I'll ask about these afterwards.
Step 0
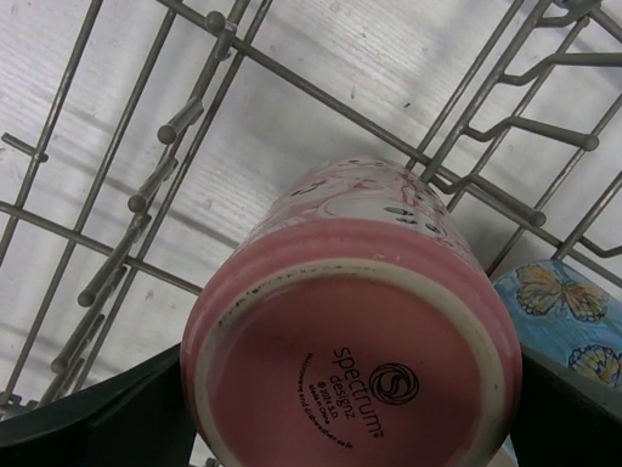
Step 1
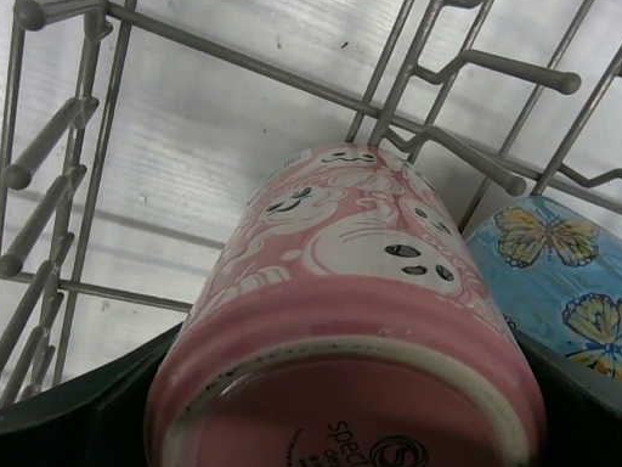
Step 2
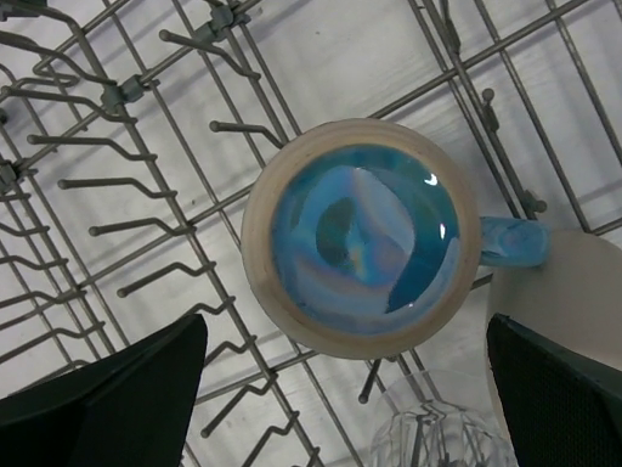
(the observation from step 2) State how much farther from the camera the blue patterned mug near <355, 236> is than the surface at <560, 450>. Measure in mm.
The gap is 65 mm.

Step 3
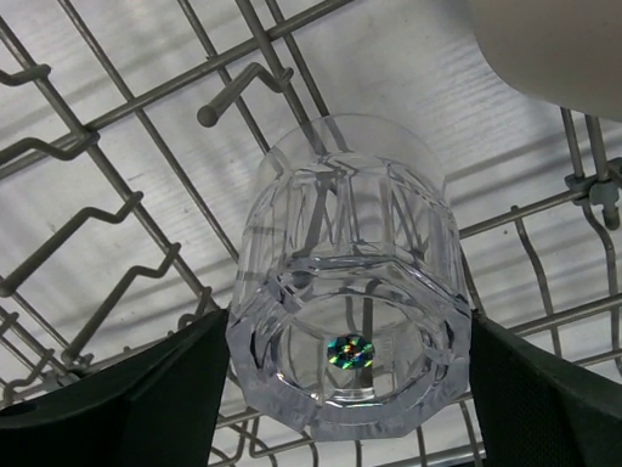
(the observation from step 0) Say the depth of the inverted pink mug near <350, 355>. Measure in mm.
113 mm.

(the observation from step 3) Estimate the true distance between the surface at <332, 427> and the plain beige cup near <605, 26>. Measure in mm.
~120 mm

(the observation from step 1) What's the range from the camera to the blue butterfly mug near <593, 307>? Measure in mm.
The blue butterfly mug near <593, 307> sits about 157 mm away.

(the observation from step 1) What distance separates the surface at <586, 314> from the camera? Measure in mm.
It's about 157 mm away.

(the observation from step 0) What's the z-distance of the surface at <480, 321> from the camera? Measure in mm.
About 105 mm from the camera.

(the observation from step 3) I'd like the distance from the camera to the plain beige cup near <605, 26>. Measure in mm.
I'd say 97 mm.

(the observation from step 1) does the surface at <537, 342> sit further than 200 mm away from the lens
no

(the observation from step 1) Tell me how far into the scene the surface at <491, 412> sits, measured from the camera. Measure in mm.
That's 79 mm.

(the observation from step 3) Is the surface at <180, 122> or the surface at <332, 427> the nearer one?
The nearer one is the surface at <332, 427>.

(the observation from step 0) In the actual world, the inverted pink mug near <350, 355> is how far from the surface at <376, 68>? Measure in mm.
Roughly 164 mm.

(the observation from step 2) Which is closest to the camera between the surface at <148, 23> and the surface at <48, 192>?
The surface at <148, 23>, by the look of it.

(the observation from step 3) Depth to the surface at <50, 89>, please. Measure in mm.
Roughly 189 mm from the viewpoint.

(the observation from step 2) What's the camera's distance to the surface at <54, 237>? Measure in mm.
The camera is 393 mm from the surface at <54, 237>.

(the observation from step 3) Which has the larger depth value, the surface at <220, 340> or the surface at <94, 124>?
Probably the surface at <94, 124>.

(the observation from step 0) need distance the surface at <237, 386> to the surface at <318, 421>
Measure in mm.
Close to 23 mm.

